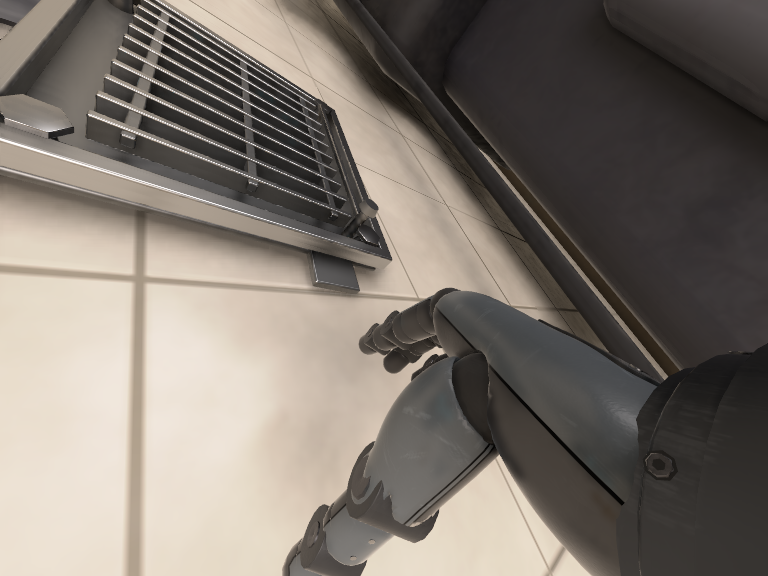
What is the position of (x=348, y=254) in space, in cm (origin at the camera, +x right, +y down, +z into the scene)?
(-4.2, -3.9, 35.1)

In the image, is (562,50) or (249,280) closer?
(249,280)

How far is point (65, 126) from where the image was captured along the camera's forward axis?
7.96 inches

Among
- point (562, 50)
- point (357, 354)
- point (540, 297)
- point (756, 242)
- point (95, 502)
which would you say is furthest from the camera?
point (540, 297)

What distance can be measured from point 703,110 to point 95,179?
786mm

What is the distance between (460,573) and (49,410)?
29.7 centimetres

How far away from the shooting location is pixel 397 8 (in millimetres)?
770

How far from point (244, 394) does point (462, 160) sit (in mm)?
1413

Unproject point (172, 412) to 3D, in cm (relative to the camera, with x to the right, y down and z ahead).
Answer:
(-13.0, 7.7, 18.5)

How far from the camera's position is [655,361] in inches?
57.42

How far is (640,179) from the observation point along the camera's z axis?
52.7 centimetres

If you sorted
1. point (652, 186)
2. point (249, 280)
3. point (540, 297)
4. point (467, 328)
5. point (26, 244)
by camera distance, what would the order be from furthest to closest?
point (540, 297) → point (652, 186) → point (249, 280) → point (26, 244) → point (467, 328)

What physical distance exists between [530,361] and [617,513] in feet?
0.096

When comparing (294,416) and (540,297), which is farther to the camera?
(540,297)

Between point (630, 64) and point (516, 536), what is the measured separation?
0.772 meters

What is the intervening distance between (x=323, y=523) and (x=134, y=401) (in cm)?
14.6

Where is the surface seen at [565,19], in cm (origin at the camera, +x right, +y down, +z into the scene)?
(38.5, -56.9, 63.6)

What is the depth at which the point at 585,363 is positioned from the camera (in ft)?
0.214

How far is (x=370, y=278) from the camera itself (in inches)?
15.57

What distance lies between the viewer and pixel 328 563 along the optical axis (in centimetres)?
10.0

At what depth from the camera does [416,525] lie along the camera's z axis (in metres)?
0.089

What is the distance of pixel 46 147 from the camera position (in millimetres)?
191
